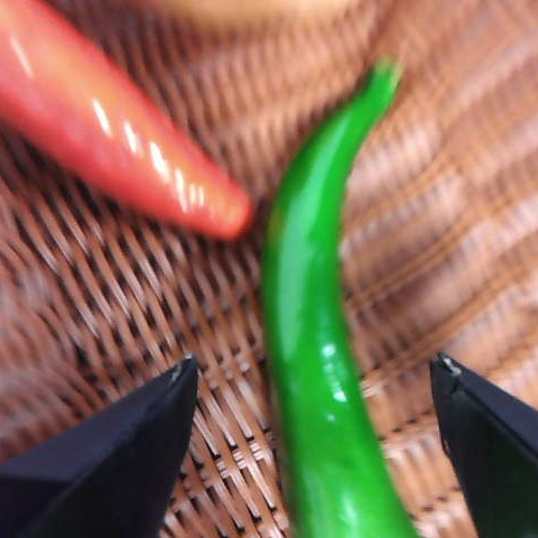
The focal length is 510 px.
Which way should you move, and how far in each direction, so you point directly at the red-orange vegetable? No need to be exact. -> The move is 56 mm to the left and 61 mm up.
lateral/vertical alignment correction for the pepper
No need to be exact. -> 1 mm to the left and 4 mm up in the gripper's frame.
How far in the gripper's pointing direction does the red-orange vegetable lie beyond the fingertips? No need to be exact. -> It's 20 mm.
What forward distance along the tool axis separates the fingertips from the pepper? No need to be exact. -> Roughly 12 mm ahead of the tips.
